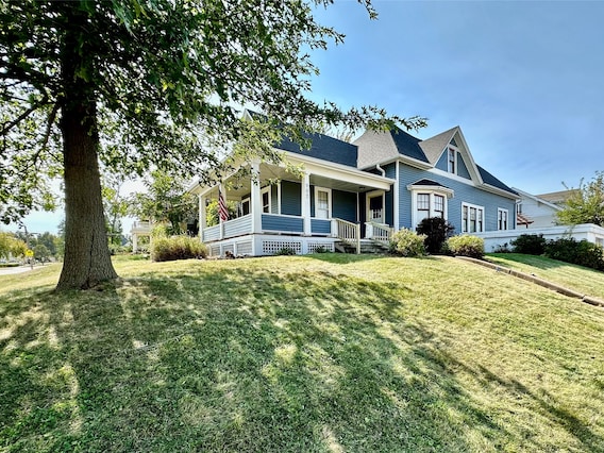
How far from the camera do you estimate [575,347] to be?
4.17m

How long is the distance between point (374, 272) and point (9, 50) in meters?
7.09

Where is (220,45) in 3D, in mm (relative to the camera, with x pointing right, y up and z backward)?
(-1179, 2642, -4331)

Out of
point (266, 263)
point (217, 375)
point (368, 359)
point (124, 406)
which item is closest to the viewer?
point (124, 406)

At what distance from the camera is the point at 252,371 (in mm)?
2968

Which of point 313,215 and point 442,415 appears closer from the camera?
point 442,415

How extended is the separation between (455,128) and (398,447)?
18.0 metres

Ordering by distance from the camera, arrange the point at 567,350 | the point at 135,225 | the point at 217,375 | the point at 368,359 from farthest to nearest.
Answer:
the point at 135,225 > the point at 567,350 > the point at 368,359 > the point at 217,375

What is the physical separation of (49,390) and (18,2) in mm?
3613

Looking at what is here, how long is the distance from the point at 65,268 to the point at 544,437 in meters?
6.76

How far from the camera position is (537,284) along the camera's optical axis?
23.5ft

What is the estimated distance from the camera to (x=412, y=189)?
1448cm

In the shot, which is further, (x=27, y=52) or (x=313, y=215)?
(x=313, y=215)

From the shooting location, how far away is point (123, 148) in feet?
22.3

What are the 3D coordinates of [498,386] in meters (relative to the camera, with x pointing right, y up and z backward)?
(2.18, -1.78, -3.19)

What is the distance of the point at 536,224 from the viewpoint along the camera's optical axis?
1183 inches

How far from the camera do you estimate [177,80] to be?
2850mm

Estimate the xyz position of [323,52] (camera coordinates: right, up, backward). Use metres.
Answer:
(0.43, 3.36, -5.67)

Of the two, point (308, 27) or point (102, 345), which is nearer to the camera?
point (102, 345)

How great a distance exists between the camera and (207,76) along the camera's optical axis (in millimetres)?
3278

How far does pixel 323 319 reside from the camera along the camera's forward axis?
4.34 metres

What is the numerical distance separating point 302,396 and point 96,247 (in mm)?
4492

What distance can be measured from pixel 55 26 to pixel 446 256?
10651 mm
